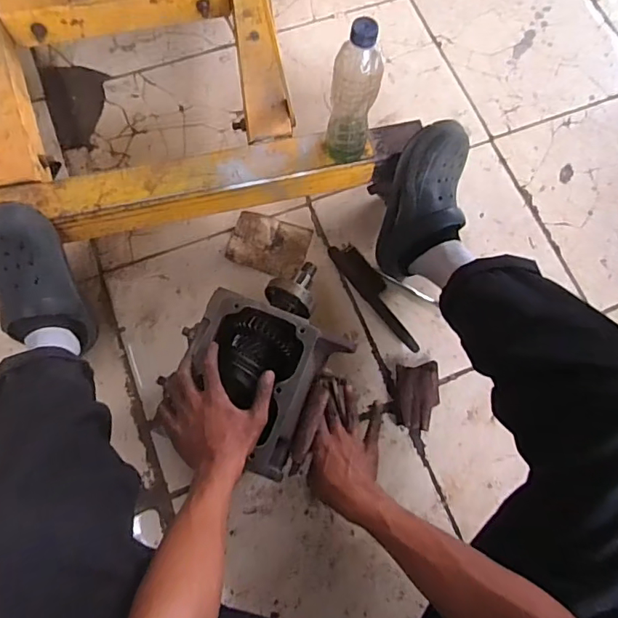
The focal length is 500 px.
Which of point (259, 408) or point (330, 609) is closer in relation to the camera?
point (259, 408)

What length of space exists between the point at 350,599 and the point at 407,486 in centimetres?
18.8

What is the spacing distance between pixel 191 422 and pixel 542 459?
40.4 centimetres

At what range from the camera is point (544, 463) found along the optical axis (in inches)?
22.10

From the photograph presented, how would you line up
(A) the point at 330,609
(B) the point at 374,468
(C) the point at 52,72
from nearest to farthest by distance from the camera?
1. (B) the point at 374,468
2. (A) the point at 330,609
3. (C) the point at 52,72

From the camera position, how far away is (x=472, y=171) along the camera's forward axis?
3.219 feet

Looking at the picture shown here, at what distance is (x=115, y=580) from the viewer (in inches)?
15.61

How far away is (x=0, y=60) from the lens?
81.1 centimetres

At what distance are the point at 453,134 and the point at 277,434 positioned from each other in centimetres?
49.8

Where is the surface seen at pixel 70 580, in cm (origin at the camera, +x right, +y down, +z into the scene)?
(-18.3, 20.8, 38.4)

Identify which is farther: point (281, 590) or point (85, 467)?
point (281, 590)

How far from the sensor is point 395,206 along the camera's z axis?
0.830 m

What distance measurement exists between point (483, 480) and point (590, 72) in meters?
0.890

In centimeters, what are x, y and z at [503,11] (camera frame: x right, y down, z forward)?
(43.7, -66.8, 112.6)

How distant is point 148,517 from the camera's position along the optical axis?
0.762 metres

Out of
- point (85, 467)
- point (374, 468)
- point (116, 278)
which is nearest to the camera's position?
point (85, 467)

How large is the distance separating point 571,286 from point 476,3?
689 mm

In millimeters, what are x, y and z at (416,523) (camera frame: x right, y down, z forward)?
(111, 221, 518)

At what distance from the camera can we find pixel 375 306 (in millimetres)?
899

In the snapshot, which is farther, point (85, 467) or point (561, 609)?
point (85, 467)

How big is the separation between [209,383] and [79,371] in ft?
0.697

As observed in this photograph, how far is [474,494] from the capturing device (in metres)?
0.813

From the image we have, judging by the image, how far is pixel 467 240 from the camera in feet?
3.155
